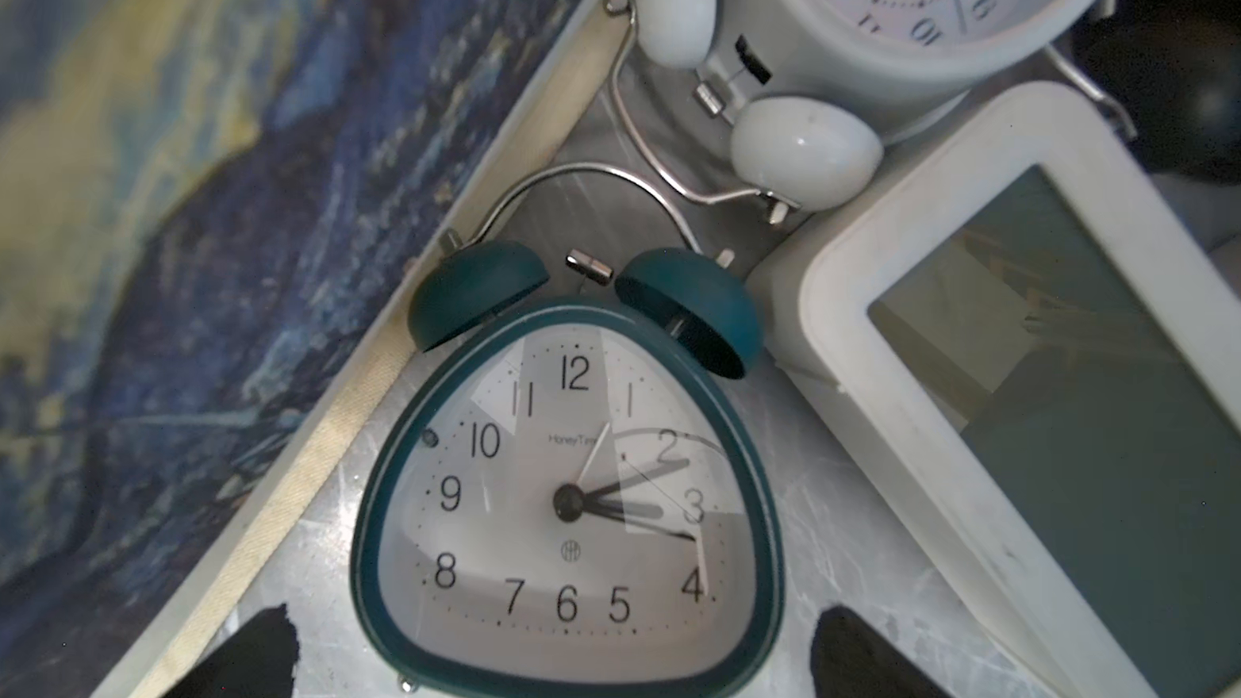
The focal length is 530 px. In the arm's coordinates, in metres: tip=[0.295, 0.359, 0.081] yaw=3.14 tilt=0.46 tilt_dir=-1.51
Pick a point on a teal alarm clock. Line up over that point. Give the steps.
Teal alarm clock: pixel (566, 541)
Where the gripper would land: (560, 589)
Offset right in the picture ≈ 0.001 m
Offset up in the picture ≈ 0.010 m
Picture right, in the arm's axes = (cos(yaw), sin(yaw)) = (cos(3.14), sin(3.14)) = (-1.000, 0.002)
Picture up, in the arm's axes = (-sin(yaw), cos(yaw)) = (-0.002, -1.000)
Move = offset right · picture right + offset up · picture up = 0.001 · (-1.000, 0.002) + 0.010 · (-0.002, -1.000) = (-0.001, -0.010) m
Goal = tip + move = (0.295, 0.359) + (-0.001, -0.010) = (0.294, 0.349) m
Length of the move = √((-0.001)² + (-0.010)²) = 0.010 m
Already lined up (within 0.02 m)? 0.010 < 0.02, so yes
